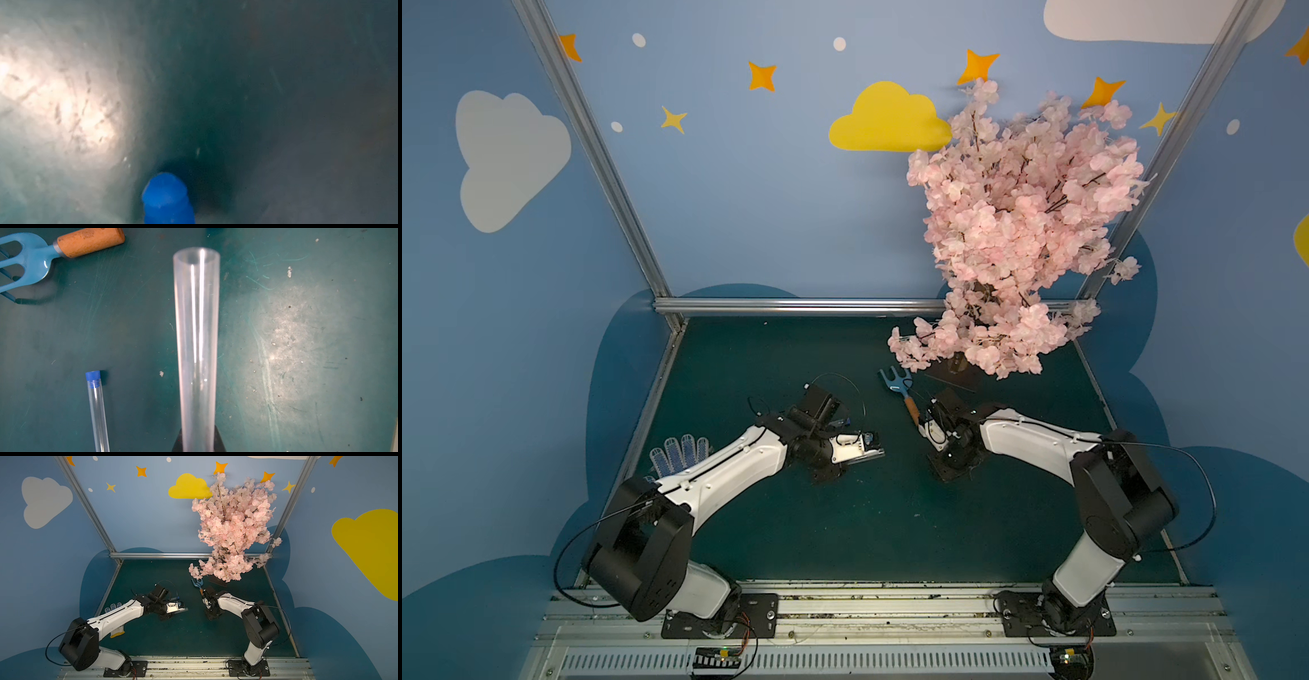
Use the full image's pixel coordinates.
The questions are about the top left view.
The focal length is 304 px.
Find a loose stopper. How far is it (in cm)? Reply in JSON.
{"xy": [168, 219], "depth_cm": 8.9}
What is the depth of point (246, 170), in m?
0.10
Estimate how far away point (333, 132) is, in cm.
9.3
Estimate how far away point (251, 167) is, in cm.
9.8
